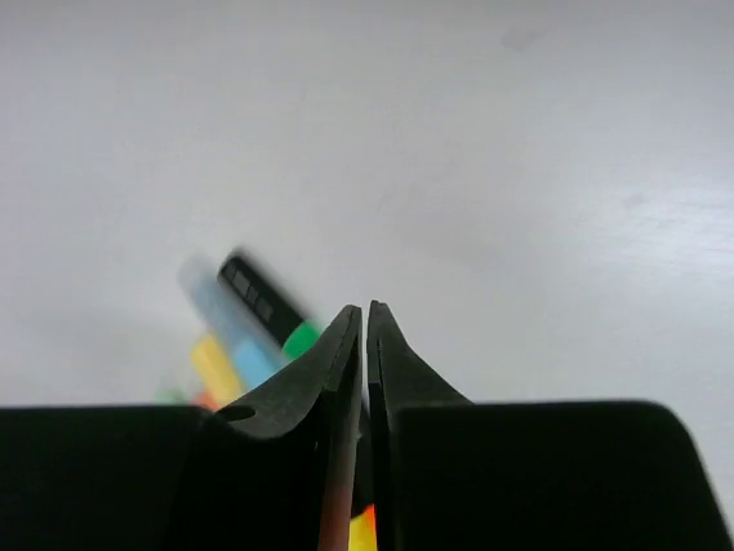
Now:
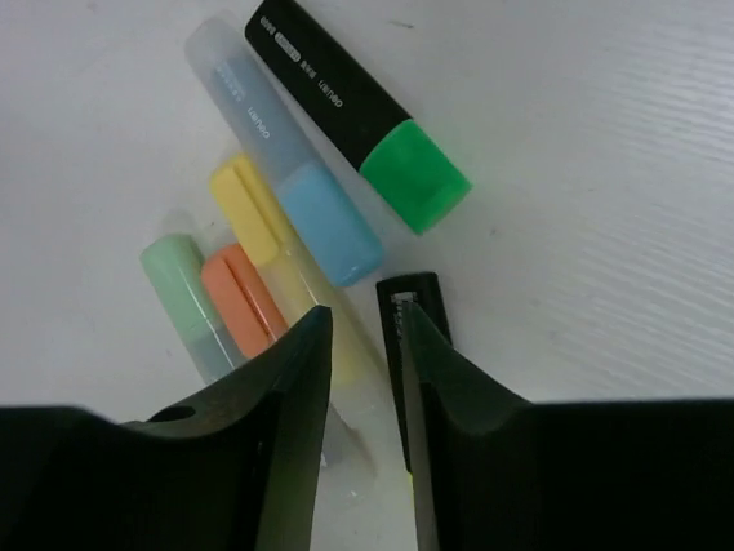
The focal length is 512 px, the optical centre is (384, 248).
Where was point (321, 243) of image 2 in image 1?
hidden
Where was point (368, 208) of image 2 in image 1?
hidden
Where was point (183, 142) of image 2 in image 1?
[173, 332]
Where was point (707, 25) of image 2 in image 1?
[441, 243]
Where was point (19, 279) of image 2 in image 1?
hidden
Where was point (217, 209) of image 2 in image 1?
[194, 372]
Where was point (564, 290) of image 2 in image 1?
hidden
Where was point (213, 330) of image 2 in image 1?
hidden
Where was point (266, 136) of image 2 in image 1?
[222, 323]
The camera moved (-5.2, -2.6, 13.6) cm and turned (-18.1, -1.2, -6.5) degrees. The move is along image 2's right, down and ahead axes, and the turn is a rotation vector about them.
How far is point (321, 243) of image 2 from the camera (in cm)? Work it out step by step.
Match in image 1: hidden, so can't triangulate
Estimated depth ≈ 18.6 cm
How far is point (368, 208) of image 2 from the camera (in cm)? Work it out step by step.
Match in image 1: hidden, so can't triangulate
Estimated depth ≈ 19.7 cm
